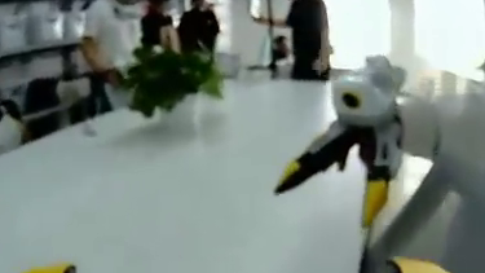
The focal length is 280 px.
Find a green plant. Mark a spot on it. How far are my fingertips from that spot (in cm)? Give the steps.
Where the fingertips would meet: at (233, 267), depth ≈ 11.6 cm
Green plant: at (170, 76), depth ≈ 82.1 cm
Ahead = object depth - fingertip depth = 82.1 - 11.6 = 70.5 cm
Right of the fingertips ≈ -17.6 cm
Down from the fingertips ≈ -24.8 cm
Distance = √(ahead² + right² + down²) = √(70.5² + (-17.6)² + (-24.8)²) = 76.8 cm
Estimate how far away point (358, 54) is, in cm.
453.0
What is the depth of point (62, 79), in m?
2.454
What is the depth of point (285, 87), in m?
1.651
